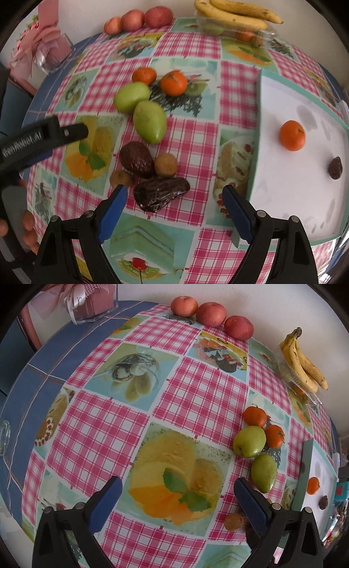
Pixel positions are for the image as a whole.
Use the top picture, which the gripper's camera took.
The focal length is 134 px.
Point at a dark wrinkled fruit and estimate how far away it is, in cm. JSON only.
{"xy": [161, 194], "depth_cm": 11.6}
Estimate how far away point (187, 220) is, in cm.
13.6
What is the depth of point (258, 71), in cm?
16.6
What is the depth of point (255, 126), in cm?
15.1
